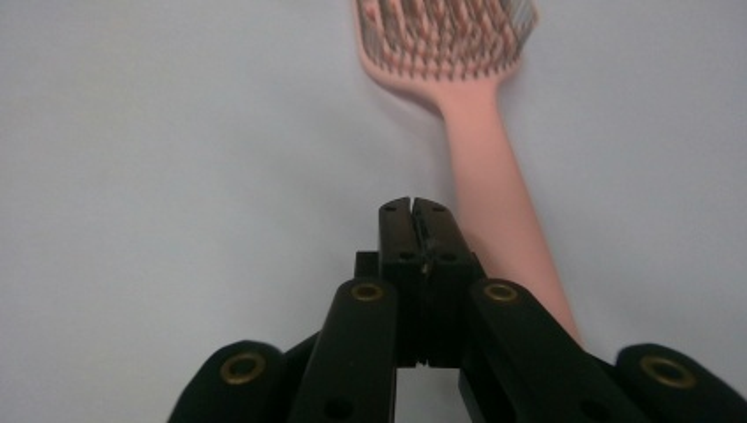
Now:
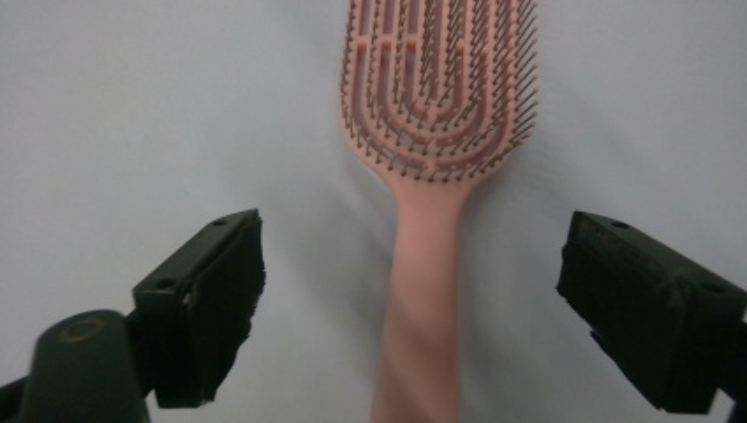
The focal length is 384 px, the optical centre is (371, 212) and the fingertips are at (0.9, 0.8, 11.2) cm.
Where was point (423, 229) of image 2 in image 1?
[470, 114]
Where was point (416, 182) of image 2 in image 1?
[451, 83]
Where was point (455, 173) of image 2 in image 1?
[482, 71]
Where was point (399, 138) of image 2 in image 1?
[424, 57]
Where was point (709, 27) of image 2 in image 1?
out of view
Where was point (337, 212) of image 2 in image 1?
[379, 141]
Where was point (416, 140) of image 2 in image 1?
[440, 55]
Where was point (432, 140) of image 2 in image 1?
[453, 53]
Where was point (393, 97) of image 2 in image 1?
[409, 33]
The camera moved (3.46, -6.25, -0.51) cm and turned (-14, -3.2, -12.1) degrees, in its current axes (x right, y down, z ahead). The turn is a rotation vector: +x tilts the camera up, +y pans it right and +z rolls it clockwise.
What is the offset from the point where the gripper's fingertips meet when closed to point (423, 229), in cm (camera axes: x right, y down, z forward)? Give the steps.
In image 1: (470, 114)
Lens distortion: small
Corrected for the turn = (470, 114) rotated by (14, 3.2, 12.1) degrees = (535, 32)
Shift in y = 32 − 229 = -197 px
Pixels from centre = 32 − 212 = -180 px
Depth = (focal length × move down − pixels from centre × move ahead) ÷ shift = (384 × (-6.25) − (-180) × (-0.51)) ÷ (-197) = (-2400 − 91.8) ÷ (-197) = -2491.8 ÷ (-197) = 12.6 cm
Right of the camera = (x − centre x) × depth ÷ focal length = (423 − 371) × 12.6 ÷ 384 = 1.7 cm
Down from the camera = (y − centre y) × depth ÷ focal length = (229 − 212) × 12.6 ÷ 384 = 0.6 cm
From the fingertips = (right, down, depth) − fingertips = (1.7, 0.6, 12.6) − (0.9, 0.8, 11.2) = (0.8, -0.2, 1.4) cm
Between the fingers? maybe
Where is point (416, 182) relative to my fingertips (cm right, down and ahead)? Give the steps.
In image 1: (451, 83)
Lens distortion: small
Corrected for the turn = (451, 83) rotated by (14, 3.2, 12.1) degrees = (524, -10)
Shift in y = -10 − 182 = -192 px
Pixels from centre = -10 − 212 = -222 px
Depth = (focal length × move down − pixels from centre × move ahead) ÷ shift = (384 × (-6.25) − (-222) × (-0.51)) ÷ (-192) = (-2400 − 113.22) ÷ (-192) = -2513.22 ÷ (-192) = 13.1 cm
Right of the camera = (x − centre x) × depth ÷ focal length = (416 − 371) × 13.1 ÷ 384 = 1.5 cm
Down from the camera = (y − centre y) × depth ÷ focal length = (182 − 212) × 13.1 ÷ 384 = -1.0 cm
From the fingertips = (right, down, depth) − fingertips = (1.5, -1.0, 13.1) − (0.9, 0.8, 11.2) = (0.6, -1.8, 1.9) cm
Between the fingers? no
